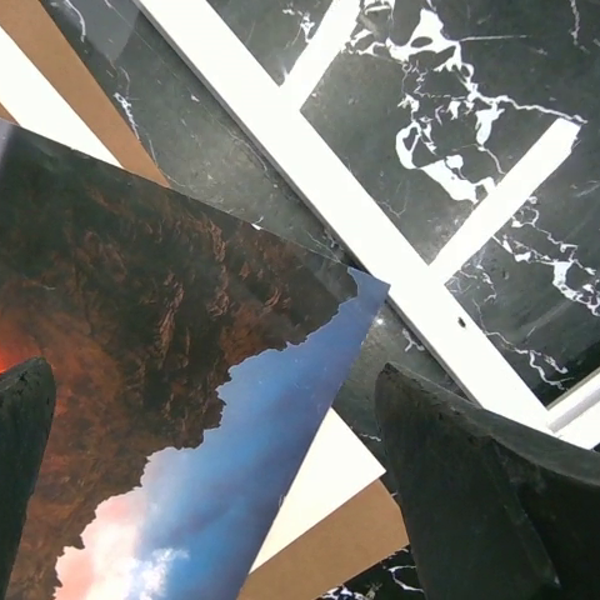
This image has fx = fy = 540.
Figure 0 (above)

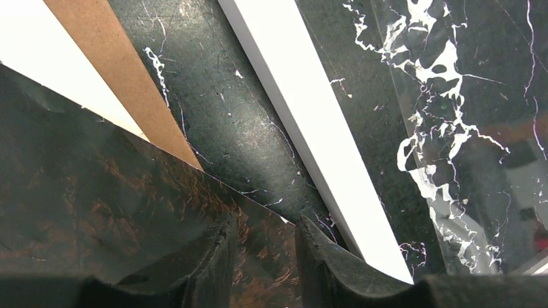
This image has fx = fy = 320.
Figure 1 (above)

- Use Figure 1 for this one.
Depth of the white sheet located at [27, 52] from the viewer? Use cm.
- 11.7 centimeters
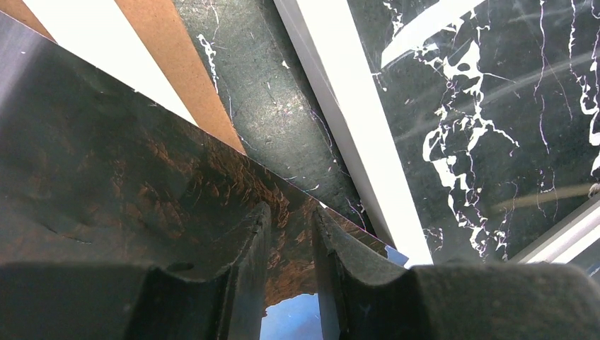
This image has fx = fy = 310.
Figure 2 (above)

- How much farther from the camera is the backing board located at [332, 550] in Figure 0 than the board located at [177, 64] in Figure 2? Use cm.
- 17.0 centimeters
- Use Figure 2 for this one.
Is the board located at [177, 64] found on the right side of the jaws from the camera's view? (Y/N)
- N
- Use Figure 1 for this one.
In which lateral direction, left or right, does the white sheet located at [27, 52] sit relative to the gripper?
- Left
